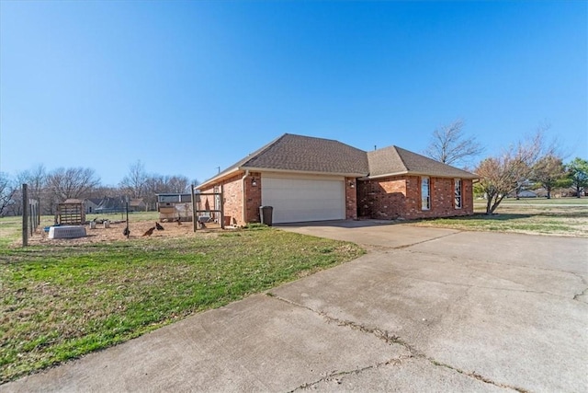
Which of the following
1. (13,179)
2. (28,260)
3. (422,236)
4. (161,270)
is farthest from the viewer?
(13,179)

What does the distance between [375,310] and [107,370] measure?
2772 millimetres

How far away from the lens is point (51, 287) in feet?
13.1

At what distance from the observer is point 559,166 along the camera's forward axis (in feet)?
58.1

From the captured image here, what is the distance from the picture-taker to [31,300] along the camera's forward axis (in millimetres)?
3486

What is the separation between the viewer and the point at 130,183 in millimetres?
56188

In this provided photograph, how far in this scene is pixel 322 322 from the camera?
111 inches

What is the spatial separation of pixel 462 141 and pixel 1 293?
3603 centimetres

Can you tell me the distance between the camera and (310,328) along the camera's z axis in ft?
8.91

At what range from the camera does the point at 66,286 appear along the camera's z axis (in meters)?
4.00

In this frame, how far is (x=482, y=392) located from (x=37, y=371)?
3484 mm

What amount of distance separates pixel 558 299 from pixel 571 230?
8.87 meters

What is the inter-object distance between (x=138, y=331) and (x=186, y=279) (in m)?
1.64

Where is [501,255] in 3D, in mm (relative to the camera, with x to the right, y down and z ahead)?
(4752, 1349, 5707)

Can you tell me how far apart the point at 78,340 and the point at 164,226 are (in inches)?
526

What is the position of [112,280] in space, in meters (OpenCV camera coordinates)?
(-3.15, 1.45, 4.31)

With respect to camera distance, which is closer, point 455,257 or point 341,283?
point 341,283

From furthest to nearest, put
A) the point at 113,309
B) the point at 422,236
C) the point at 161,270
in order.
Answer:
the point at 422,236 → the point at 161,270 → the point at 113,309

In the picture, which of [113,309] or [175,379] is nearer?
[175,379]

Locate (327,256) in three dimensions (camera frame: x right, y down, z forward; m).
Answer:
(0.80, 1.42, 5.90)

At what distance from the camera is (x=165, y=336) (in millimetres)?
2604

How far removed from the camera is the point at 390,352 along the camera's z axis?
2.23m

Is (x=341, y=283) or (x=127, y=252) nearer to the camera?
(x=341, y=283)
